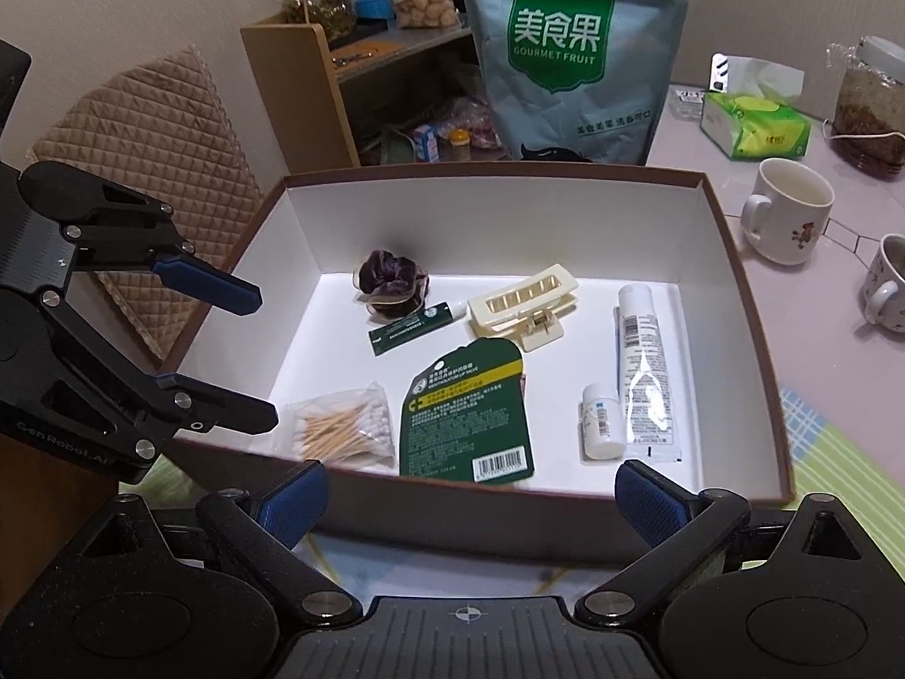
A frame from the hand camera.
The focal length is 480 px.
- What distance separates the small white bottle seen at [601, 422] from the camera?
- 30.0 cm from the camera.
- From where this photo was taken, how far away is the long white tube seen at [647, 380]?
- I'd say 32.6 cm.
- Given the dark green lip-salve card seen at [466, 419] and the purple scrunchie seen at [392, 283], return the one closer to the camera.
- Pretty sure it's the dark green lip-salve card.
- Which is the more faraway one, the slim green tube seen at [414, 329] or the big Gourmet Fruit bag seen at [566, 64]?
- The slim green tube is farther.
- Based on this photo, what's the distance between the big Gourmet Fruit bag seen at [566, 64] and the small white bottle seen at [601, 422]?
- It's about 26.0 cm.
